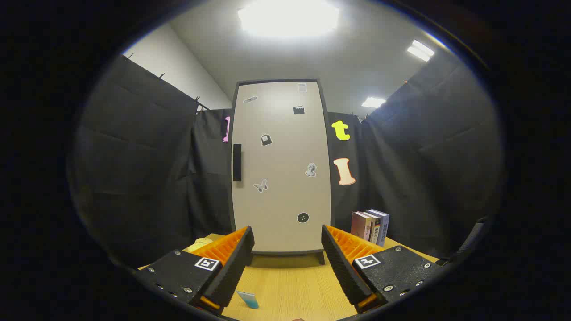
Question: Estimate the distance from the camera to the surface at [327, 147]. Report lengths in inches.
Answer: 19.5 inches

Question: Give the 3D distance separating the closed cabinet door at [281, 169] and the surface at [363, 135]. Report lengths in inches.
Answer: 51.6 inches

Question: Determine the distance from the surface at [327, 147] to the surface at [402, 158]. Report lengths in inches.
Answer: 32.3 inches

Question: Not the pixel distance, the real one: how far is the surface at [364, 171] from the surface at [252, 177] (inches)?
Answer: 47.4 inches

Question: So how far away from us is the surface at [364, 171] in this picture (inches)?
Answer: 51.9 inches

Question: Less than 40 inches between the lens and the closed cabinet door at [281, 169]? Reply YES or NO.
Answer: YES

Question: Between the surface at [269, 101] and the surface at [402, 158], which is at greater depth?
Answer: the surface at [402, 158]

Question: Depth comparison between the surface at [252, 177] and the surface at [363, 135]: which is farther?
Answer: the surface at [363, 135]

